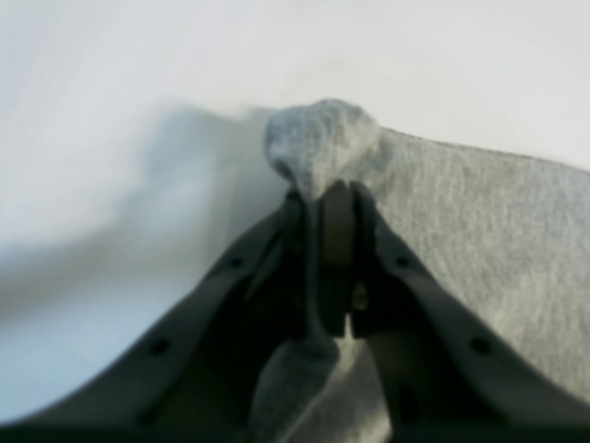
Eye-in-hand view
the depth at the surface at (133, 294)? Answer in a sentence.
It's about 4.6 inches away.
depth of the surface at (227, 111)
Tell me briefly.
5.1 inches from the camera.
Compute the depth of the surface at (141, 185) in camera coordinates. Tell me briefly.
Around 4.9 inches.
Which of the surface at (86, 330) or the surface at (276, 27) is the shorter distance from the camera? Tell me briefly.
The surface at (86, 330).
Work out how far the surface at (84, 113) is from the camera's viewpoint. Answer in a sentence.
I'd say 4.8 inches.
camera to the surface at (341, 93) distance pls
Tell me briefly.
Somewhere near 5.4 inches.
Next, the distance between the surface at (133, 294) and the surface at (276, 27). Answer in a sentence.
That's roughly 4.2 inches.
